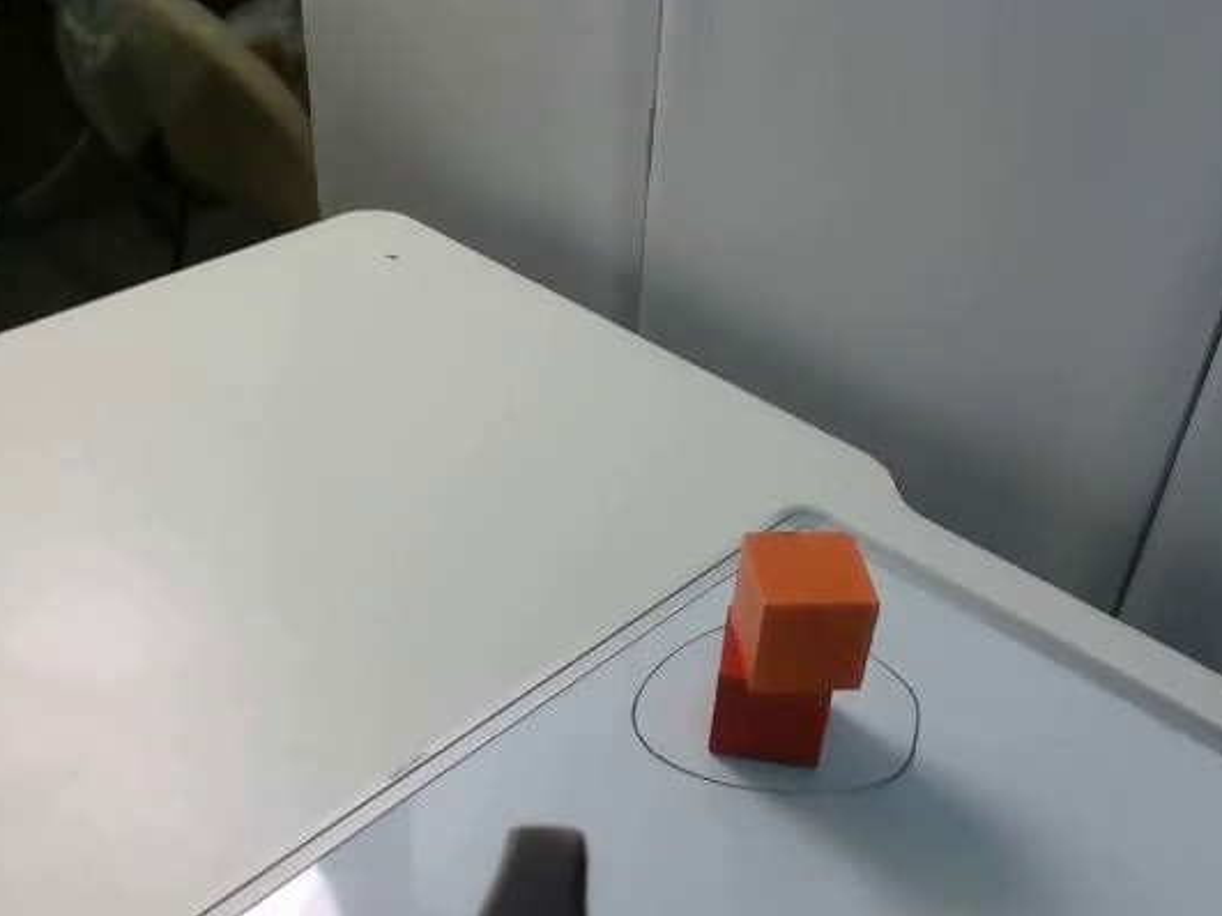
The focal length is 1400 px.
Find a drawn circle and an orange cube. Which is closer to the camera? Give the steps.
Drawn circle: at (873, 730), depth ≈ 65.7 cm
Orange cube: at (806, 606), depth ≈ 56.9 cm
Comparison: 56.9 < 65.7
Closer: orange cube
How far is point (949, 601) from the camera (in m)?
0.735
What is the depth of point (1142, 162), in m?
0.696
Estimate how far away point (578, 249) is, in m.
1.046
